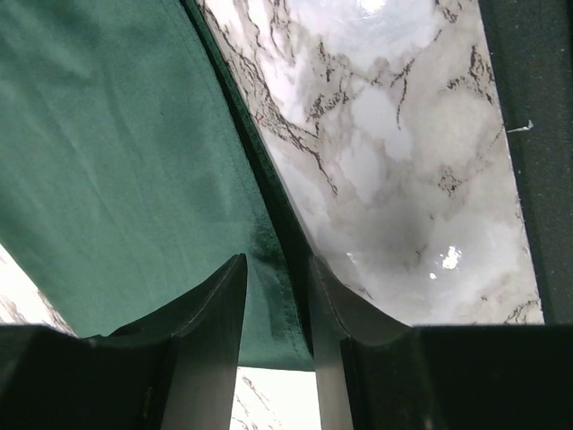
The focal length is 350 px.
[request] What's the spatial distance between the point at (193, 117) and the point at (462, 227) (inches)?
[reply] My estimate is 4.6 in.
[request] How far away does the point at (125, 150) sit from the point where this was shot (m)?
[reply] About 0.179 m.
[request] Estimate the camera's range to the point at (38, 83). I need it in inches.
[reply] Around 7.3 in.
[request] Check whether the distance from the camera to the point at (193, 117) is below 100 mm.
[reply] no
